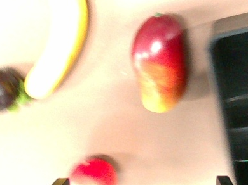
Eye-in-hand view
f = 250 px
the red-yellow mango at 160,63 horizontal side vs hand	Right
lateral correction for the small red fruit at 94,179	Left
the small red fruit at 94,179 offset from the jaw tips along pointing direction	0.19 meters
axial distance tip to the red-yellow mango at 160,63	0.10 meters
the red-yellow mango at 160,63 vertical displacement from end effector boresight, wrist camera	0.08 meters up
